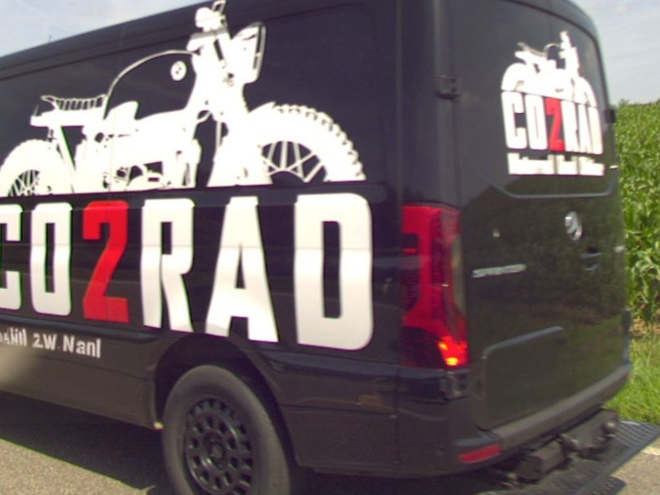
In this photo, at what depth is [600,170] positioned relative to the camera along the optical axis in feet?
8.11

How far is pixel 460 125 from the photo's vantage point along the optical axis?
2734 millimetres

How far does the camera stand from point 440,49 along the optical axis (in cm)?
282

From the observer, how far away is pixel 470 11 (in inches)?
108

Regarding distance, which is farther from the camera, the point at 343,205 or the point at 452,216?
the point at 343,205

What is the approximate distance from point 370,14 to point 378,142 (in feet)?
1.66

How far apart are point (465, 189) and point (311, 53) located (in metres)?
0.85

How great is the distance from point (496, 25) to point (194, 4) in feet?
4.64

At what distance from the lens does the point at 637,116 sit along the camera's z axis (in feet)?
7.96

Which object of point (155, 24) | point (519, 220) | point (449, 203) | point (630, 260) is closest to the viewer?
point (630, 260)

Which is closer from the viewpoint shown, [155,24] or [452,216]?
[452,216]

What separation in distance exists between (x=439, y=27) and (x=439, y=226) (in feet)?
2.23

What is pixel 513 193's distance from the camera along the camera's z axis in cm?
265

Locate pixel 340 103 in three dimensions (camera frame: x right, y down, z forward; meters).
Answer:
(0.04, -0.53, 3.06)

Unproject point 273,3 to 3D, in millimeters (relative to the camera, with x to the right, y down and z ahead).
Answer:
(-229, -968, 3248)

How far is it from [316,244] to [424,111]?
64cm

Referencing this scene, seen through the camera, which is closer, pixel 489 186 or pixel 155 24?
pixel 489 186

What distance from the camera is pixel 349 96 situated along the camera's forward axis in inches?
120

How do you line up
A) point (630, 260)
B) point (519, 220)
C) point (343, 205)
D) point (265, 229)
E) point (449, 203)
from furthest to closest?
point (265, 229), point (343, 205), point (449, 203), point (519, 220), point (630, 260)

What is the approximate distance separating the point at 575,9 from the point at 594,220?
64cm

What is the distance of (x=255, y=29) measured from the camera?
3.28m

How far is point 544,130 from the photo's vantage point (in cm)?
256

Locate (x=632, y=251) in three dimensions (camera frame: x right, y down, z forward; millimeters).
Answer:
(875, 9, 2419)
